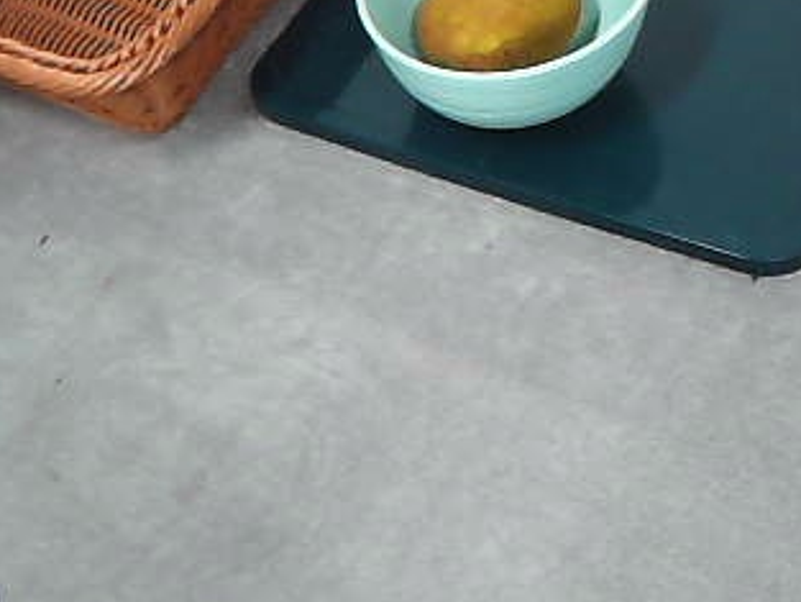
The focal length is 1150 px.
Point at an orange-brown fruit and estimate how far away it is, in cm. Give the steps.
Position in the image: (500, 8)
Opposite edges: (418, 6), (582, 6)
Apparent size = 582 − 418 = 164 px
Real size ≈ 6.8 cm
Distance from the camera = focal length × real size / apparent size = 1150 × 6.8 / 164 = 47.7 cm
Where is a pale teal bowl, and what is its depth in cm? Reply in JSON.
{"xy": [554, 88], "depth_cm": 44.5}
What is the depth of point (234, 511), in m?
0.415
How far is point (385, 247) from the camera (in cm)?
47.4
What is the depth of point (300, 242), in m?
0.483
